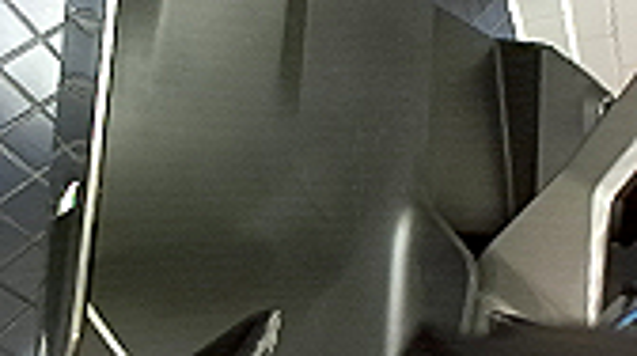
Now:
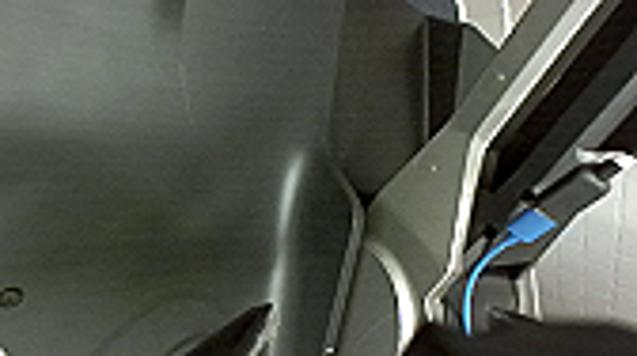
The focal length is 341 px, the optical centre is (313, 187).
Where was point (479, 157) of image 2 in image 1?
[605, 212]
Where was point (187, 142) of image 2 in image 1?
[309, 214]
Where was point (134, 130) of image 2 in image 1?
[267, 212]
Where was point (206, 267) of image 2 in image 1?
[331, 331]
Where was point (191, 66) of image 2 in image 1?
[308, 142]
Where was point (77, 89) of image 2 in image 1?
[222, 183]
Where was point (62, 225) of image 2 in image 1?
[217, 310]
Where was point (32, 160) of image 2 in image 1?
[192, 255]
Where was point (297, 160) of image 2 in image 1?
[403, 218]
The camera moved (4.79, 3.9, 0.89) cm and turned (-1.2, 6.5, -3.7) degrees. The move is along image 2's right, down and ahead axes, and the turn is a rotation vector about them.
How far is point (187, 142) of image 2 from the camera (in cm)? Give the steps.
Match in image 1: (309, 214)
Lens distortion: small
With the camera's turn undone = (309, 214) rotated by (1.2, -6.5, 3.7) degrees = (269, 205)
Disparity in x = 269 - 187 = 82 px
Pixels from centre = 269 - 313 = -44 px
Depth = (focal length * move right - pixels from centre * move ahead) / disparity = (341 * 4.79 - (-44) * 0.89) / 82 = (1633.39 - (-39.16)) / 82 = 1672.55 / 82 = 20.4 cm
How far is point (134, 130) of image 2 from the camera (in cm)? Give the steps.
Match in image 1: (267, 212)
Lens distortion: small
With the camera's turn undone = (267, 212) rotated by (1.2, -6.5, 3.7) degrees = (226, 201)
Disparity in x = 226 - 134 = 92 px
Pixels from centre = 226 - 313 = -87 px
Depth = (focal length * move right - pixels from centre * move ahead) / disparity = (341 * 4.79 - (-87) * 0.89) / 92 = (1633.39 - (-77.43)) / 92 = 1710.82 / 92 = 18.6 cm
